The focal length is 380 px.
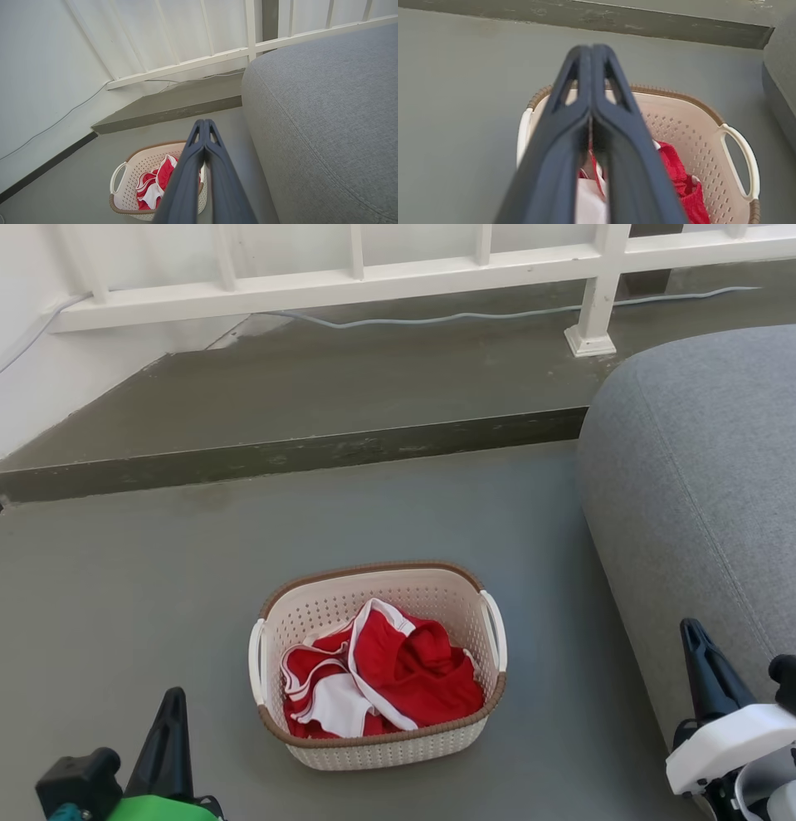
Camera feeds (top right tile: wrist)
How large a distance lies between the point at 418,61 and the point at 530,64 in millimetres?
211

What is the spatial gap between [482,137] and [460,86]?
11.6 cm

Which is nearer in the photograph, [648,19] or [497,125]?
[497,125]

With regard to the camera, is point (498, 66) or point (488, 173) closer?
point (488, 173)

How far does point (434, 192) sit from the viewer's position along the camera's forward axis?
21.14 inches

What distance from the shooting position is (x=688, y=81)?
0.80 metres

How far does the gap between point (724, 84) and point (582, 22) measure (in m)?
0.34

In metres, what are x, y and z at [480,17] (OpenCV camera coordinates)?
(-0.256, -0.204, 0.787)

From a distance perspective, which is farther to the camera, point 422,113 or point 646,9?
point 646,9

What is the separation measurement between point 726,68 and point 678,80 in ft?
0.47

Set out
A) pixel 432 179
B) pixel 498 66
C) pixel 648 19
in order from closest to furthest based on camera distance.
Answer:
pixel 432 179 < pixel 498 66 < pixel 648 19

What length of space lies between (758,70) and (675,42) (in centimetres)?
19.9

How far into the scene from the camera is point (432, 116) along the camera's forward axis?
2.000 ft

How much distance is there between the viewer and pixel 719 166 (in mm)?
547

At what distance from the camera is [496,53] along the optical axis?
732 mm

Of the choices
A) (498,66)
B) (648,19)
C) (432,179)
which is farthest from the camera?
(648,19)

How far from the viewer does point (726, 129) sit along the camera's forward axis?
21.33 inches

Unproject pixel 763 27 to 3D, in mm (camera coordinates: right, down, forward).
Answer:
(401, -201, 895)

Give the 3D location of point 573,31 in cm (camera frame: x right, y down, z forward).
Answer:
(-5.3, -18.1, 83.0)

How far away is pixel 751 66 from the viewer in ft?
2.91

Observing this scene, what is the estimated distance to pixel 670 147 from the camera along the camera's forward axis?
572mm

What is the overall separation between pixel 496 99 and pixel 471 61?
0.11m

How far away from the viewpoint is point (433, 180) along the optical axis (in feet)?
1.80
